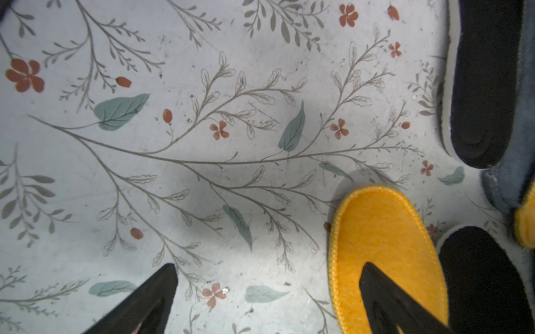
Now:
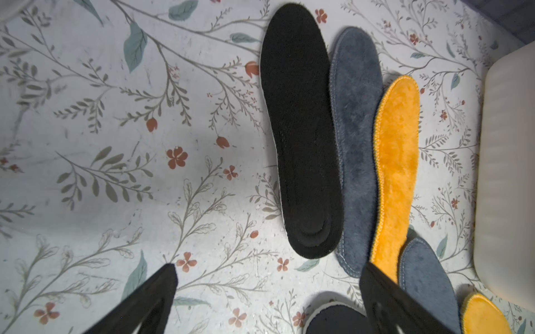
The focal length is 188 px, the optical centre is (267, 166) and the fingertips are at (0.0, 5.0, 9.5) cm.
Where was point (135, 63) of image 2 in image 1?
out of view
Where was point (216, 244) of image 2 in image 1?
[369, 122]
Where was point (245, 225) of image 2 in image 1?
[399, 112]
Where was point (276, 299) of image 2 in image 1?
[413, 202]
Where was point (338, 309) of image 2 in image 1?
[474, 233]
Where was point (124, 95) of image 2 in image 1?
out of view
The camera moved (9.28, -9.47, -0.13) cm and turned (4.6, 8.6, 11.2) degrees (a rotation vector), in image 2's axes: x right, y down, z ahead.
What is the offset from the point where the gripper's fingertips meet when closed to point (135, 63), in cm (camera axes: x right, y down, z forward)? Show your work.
In image 1: out of view, so can't triangulate
Estimated depth ≈ 15.3 cm
Right of the camera ≈ -10.8 cm
Down from the camera ≈ -7.9 cm
Offset = (right, down, depth) - fingertips = (-10.8, -7.9, 15.3) - (0.0, 5.0, 9.5) = (-10.8, -12.9, 5.8) cm
Between the fingers? no
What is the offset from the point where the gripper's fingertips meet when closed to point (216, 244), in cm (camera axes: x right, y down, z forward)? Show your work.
In image 1: (369, 122)
Lens distortion: small
Corrected for the turn = (369, 122) rotated by (-4.6, -8.6, -11.2) degrees = (326, 125)
Shift in y = 125 - 244 = -119 px
Pixels from centre = 125 - 166 = -41 px
Depth = (focal length * move down - pixels from centre * move ahead) / shift = (188 * (-9.47) - (-41) * (-0.13)) / (-119) = (-1780.36 - 5.33) / (-119) = -1785.69 / (-119) = 15.0 cm
Right of the camera ≈ -4.0 cm
Down from the camera ≈ 5.9 cm
Offset = (right, down, depth) - fingertips = (-4.0, 5.9, 15.0) - (0.0, 5.0, 9.5) = (-4.0, 0.9, 5.5) cm
Between the fingers? no
